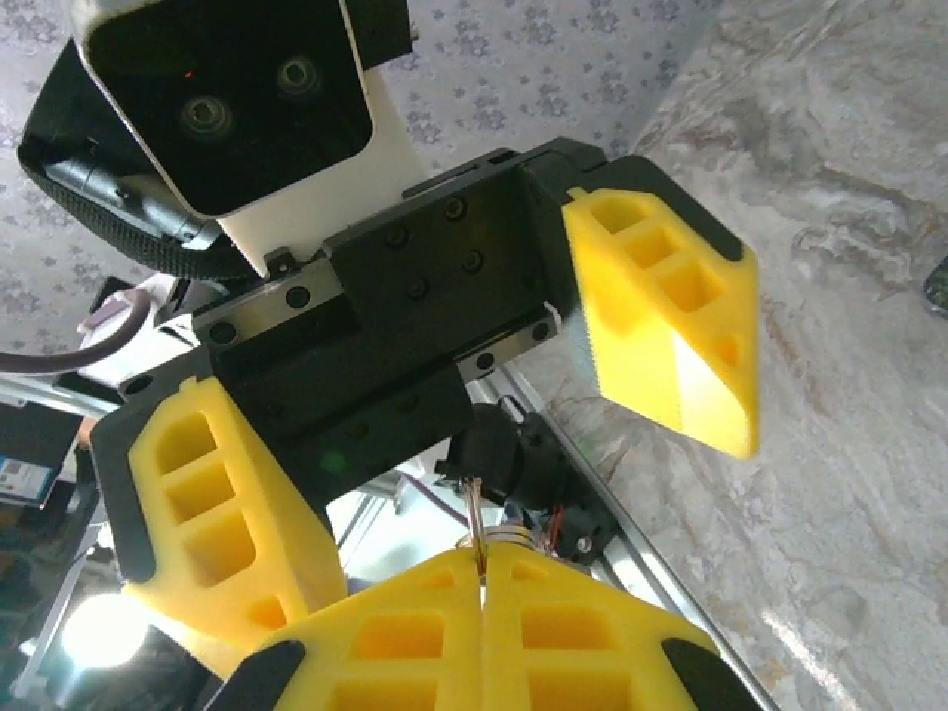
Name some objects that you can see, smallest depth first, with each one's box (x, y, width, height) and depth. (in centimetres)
1. black object: [87, 0, 285, 216], 10.9 cm
2. black object: [0, 403, 81, 102], 85.5 cm

